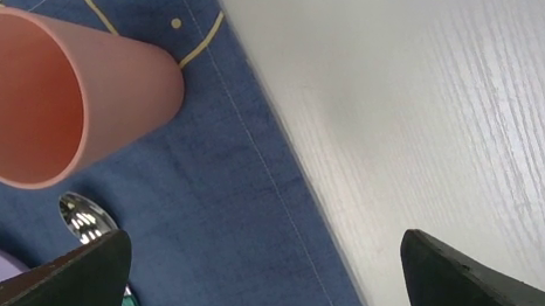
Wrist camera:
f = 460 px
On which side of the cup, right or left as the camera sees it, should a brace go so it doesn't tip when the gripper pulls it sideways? right
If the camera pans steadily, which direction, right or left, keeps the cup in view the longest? left
